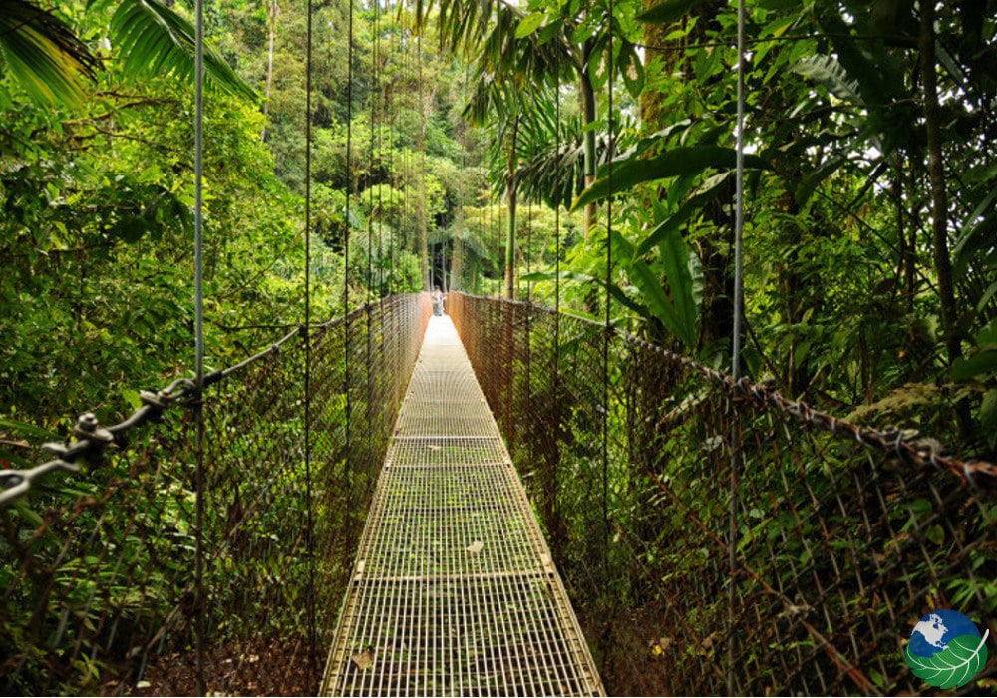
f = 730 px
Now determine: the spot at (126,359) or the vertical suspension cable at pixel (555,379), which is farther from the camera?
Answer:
vertical suspension cable at pixel (555,379)
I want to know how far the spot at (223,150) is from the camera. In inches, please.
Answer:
221.5
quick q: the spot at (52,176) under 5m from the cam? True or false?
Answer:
True.
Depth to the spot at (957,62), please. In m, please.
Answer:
2.219
